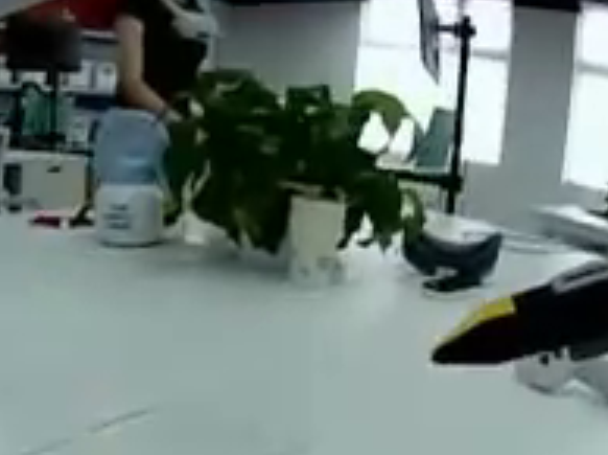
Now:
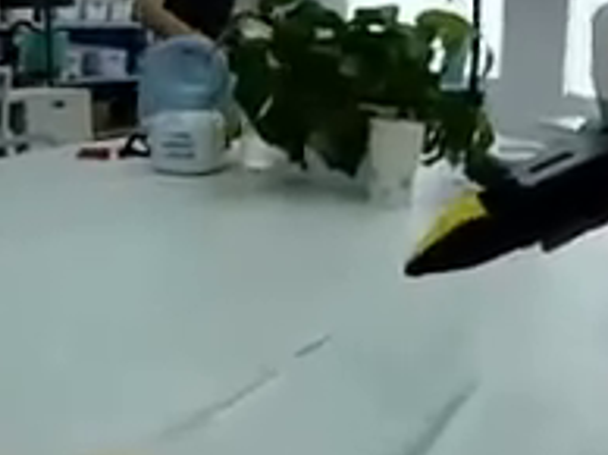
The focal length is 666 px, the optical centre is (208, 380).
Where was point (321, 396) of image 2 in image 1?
out of view
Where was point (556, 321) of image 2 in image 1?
[424, 399]
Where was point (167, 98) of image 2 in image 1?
[112, 170]
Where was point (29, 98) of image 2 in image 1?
[26, 161]
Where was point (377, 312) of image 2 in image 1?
[232, 385]
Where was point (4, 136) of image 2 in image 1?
out of view
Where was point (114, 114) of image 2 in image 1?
hidden
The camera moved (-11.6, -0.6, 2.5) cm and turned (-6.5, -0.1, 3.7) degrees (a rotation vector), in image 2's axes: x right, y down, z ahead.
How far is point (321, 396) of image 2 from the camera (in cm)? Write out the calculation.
Same point in image 1: out of view, so can't triangulate
Depth by eye ≈ 38.7 cm
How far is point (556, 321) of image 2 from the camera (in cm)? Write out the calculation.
Same point in image 1: (424, 399)
Lens distortion: too large to triangulate
Depth by eye ≈ 50.7 cm
